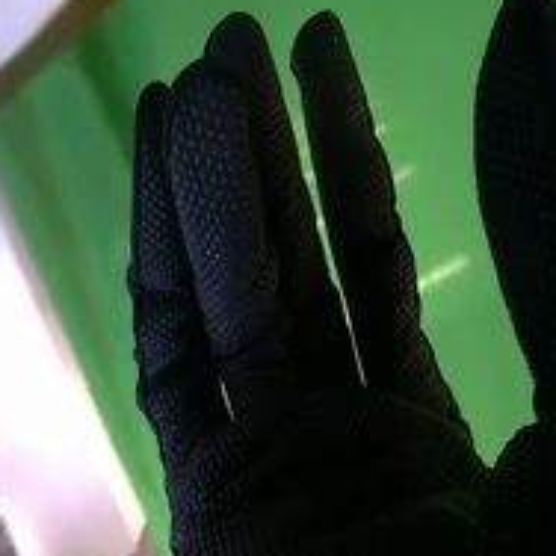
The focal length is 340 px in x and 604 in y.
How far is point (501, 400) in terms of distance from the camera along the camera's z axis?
0.77 metres

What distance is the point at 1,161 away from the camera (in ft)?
2.84

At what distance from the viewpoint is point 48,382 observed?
10.089 feet

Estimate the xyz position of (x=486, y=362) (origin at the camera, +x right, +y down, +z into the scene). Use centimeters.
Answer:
(49.7, 11.3, 75.6)

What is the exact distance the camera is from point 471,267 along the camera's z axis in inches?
28.31

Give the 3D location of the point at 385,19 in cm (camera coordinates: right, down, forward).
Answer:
(21.6, -29.1, 65.6)

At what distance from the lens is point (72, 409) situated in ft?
10.22

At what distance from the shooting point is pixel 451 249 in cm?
72.2

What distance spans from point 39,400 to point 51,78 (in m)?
2.92

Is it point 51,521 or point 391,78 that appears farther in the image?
point 51,521

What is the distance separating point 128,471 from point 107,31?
727 mm

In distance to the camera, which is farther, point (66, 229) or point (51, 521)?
point (51, 521)

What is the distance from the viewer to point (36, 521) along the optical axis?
338.7 cm

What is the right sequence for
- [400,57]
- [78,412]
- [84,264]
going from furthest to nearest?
[78,412]
[84,264]
[400,57]

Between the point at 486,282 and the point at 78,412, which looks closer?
the point at 486,282

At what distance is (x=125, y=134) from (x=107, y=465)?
9.887 feet

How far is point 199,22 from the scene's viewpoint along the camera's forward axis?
738mm

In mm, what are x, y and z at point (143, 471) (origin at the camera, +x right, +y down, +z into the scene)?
(-421, 344, 1073)

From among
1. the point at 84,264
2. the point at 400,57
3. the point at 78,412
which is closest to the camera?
the point at 400,57

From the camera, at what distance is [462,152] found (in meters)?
0.68

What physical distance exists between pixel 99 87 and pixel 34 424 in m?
3.13

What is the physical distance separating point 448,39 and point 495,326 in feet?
1.25
